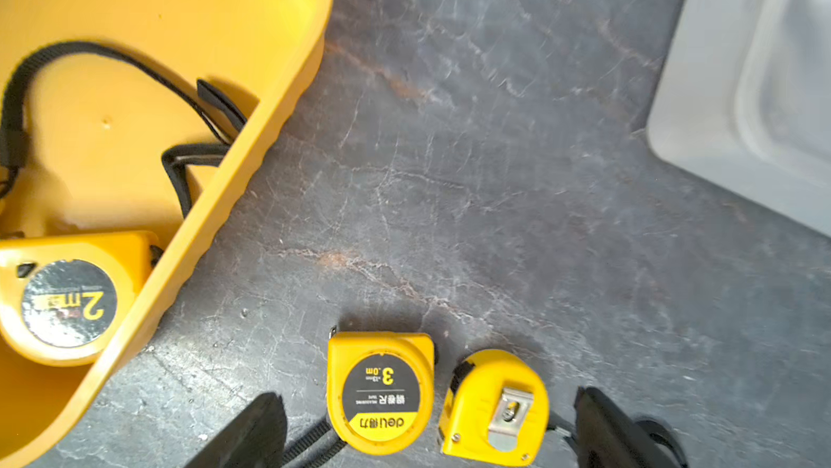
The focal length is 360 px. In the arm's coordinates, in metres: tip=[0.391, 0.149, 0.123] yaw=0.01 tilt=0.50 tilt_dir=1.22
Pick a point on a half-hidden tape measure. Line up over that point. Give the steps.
Half-hidden tape measure: at (495, 414)
Spot straight below the gripper: (391, 312)
Offset right in the picture: about 0.057 m
Offset up in the picture: about -0.050 m
Picture right, in the arm's axes = (cos(yaw), sin(yaw)) = (cos(0.01), sin(0.01)) = (1.000, 0.010)
Picture up, in the arm's axes = (-sin(yaw), cos(yaw)) = (-0.010, 1.000)
Move = offset right * picture right + offset up * picture up = 0.057 * (1.000, 0.010) + (-0.050) * (-0.010, 1.000) = (0.058, -0.049) m
Target = tip + move = (0.391, 0.149) + (0.058, -0.049) = (0.449, 0.100) m
Length of the move = sqrt(0.058^2 + (-0.049)^2) = 0.076 m
Lined up already (within 0.02 m)? 0.076 >= 0.02, so no
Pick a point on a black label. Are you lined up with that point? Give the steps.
Black label: at (69, 295)
Spot straight below the gripper: (391, 312)
Offset right in the picture: about -0.144 m
Offset up in the picture: about 0.018 m
Picture right, in the arm's axes = (cos(yaw), sin(yaw)) = (cos(0.01), sin(0.01)) = (1.000, 0.010)
Picture up, in the arm's axes = (-sin(yaw), cos(yaw)) = (-0.010, 1.000)
Move = offset right * picture right + offset up * picture up = -0.144 * (1.000, 0.010) + 0.018 * (-0.010, 1.000) = (-0.144, 0.017) m
Target = tip + move = (0.391, 0.149) + (-0.144, 0.017) = (0.247, 0.166) m
Length of the move = sqrt((-0.144)^2 + 0.017^2) = 0.145 m
Lined up (within 0.02 m)? 0.145 >= 0.02, so no
